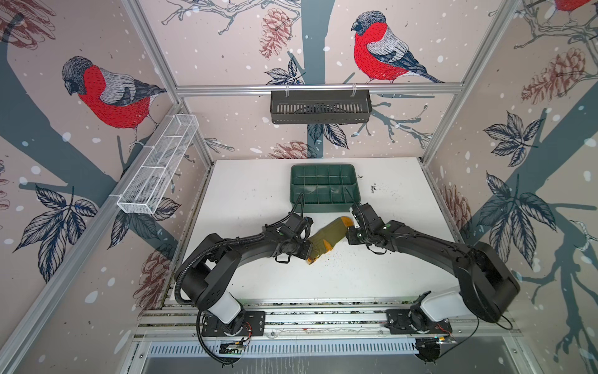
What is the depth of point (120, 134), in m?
0.694
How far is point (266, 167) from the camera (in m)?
1.242
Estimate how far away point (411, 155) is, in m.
1.248
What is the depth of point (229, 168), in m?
1.232
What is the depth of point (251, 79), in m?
0.924
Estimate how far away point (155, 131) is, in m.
0.838
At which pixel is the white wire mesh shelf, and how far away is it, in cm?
(155, 163), 78.7 cm
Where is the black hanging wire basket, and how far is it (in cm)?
(288, 107), 95.2 cm
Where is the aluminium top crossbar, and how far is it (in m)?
(182, 90), 0.938 m
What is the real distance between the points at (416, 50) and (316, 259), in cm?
88.6
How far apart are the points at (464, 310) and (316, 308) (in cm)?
45.9
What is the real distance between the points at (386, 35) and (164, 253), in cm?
117.8
